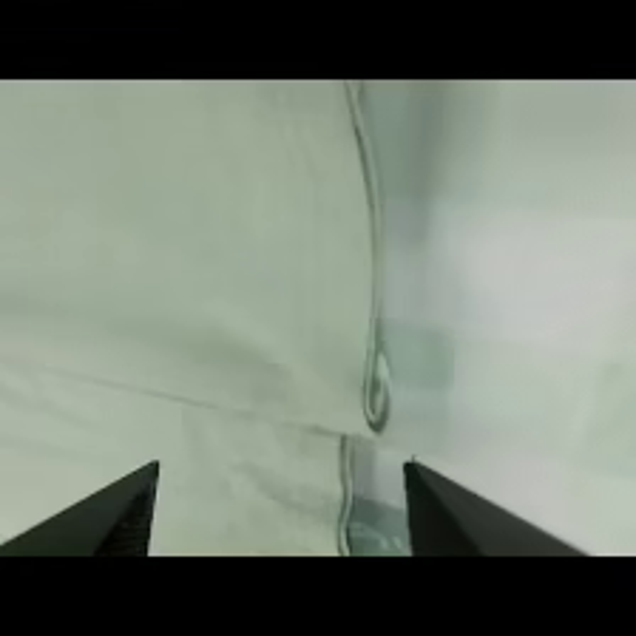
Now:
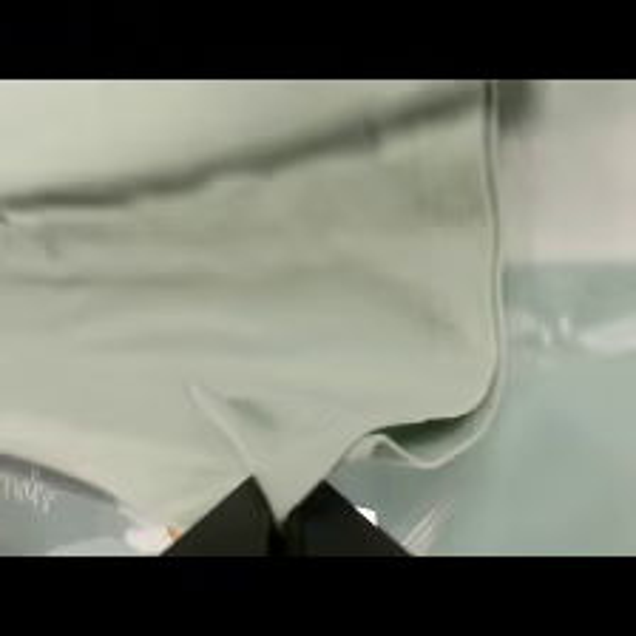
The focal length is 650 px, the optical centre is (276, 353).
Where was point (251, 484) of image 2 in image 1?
on the gripper
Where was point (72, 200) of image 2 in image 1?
out of view
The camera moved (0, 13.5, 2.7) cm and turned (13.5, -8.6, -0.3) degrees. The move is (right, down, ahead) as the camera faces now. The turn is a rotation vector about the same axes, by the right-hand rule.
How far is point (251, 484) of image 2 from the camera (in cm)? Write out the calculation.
Same point in image 1: it moves with the camera, so can't triangulate
Depth by eye ≈ 17.4 cm
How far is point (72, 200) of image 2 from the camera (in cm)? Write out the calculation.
Same point in image 1: out of view, so can't triangulate
Depth by eye ≈ 31.2 cm
